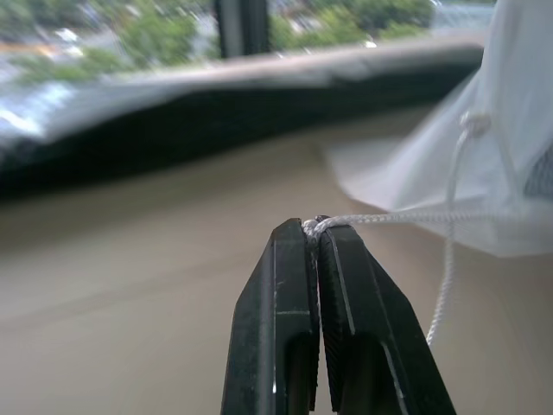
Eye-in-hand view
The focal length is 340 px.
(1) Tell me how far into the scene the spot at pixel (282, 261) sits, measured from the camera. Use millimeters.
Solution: 72mm
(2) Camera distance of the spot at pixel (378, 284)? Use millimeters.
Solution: 66mm
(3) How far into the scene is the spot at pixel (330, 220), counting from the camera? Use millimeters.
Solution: 86mm
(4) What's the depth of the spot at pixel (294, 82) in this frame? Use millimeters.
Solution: 287mm
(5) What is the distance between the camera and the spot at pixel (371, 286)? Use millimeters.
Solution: 66mm
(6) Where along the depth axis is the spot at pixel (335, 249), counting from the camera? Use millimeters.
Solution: 75mm
